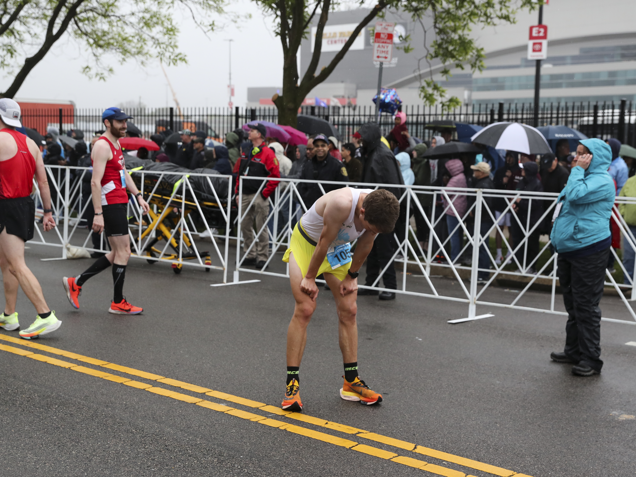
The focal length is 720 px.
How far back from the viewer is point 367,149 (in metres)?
9.20

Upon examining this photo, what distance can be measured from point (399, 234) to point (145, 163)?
4835mm

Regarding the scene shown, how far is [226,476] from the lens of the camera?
3.69 metres

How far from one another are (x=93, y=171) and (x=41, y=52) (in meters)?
14.7

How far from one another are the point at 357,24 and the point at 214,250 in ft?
219

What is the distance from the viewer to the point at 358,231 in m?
4.72

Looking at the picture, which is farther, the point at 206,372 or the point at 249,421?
the point at 206,372

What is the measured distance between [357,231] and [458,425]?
1.40 m

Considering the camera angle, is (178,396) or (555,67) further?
(555,67)

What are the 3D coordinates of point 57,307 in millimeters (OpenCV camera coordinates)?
(-2838, 752, 7830)

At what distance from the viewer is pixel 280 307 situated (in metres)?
8.28

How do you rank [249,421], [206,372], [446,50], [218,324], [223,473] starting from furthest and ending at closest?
[446,50] → [218,324] → [206,372] → [249,421] → [223,473]

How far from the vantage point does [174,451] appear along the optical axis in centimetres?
400

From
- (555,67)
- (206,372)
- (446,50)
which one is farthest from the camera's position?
(555,67)

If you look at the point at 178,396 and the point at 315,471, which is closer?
the point at 315,471

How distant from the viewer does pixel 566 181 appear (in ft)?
35.0

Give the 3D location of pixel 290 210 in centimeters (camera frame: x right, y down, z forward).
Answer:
(-37, -37, 955)

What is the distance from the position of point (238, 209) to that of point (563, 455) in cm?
612

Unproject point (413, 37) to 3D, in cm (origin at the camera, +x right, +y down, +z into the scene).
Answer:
(980, -2060, 7382)

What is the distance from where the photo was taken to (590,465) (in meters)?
4.00

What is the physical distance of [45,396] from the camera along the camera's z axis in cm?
487

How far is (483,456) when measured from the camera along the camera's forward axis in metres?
4.10

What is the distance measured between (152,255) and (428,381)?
6.33 m
